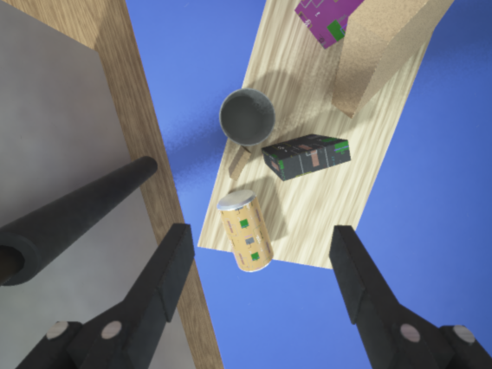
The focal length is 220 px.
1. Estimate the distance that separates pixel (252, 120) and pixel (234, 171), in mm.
99
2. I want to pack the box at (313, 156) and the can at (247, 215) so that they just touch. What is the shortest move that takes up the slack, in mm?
48
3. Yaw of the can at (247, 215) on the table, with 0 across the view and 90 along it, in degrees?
73
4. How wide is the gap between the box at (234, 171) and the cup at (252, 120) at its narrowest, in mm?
7
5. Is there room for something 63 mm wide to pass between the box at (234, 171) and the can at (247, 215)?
No.
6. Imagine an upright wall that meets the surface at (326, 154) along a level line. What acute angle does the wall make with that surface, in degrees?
90
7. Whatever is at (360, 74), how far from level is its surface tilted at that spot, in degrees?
90
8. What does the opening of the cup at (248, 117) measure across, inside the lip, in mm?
73
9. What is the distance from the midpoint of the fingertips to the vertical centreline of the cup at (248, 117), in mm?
64
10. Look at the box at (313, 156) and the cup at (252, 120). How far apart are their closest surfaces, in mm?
21
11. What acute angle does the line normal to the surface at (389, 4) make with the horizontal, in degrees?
59
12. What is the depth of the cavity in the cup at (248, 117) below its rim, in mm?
69
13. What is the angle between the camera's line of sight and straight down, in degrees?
18
